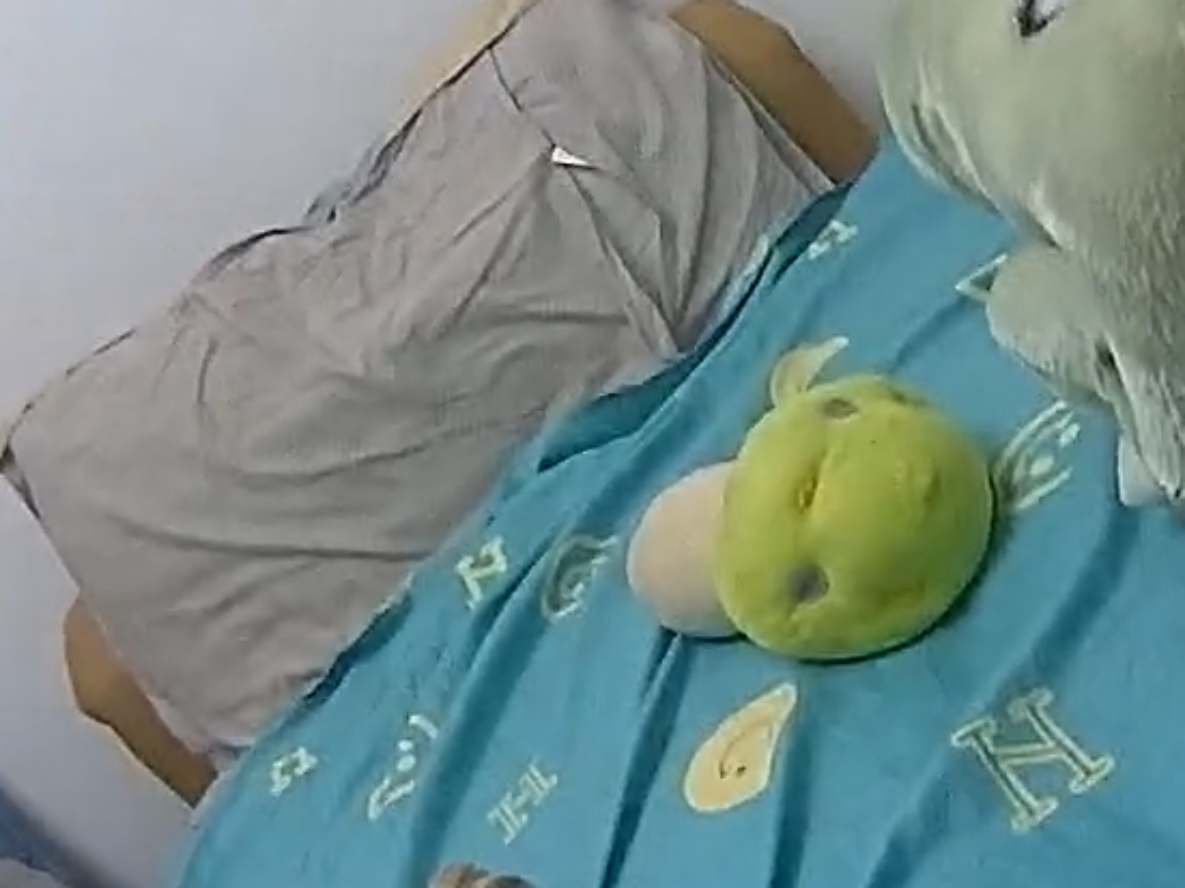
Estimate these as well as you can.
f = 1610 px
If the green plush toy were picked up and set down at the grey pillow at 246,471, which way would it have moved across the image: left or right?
Left
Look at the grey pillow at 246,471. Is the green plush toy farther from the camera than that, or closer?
Closer
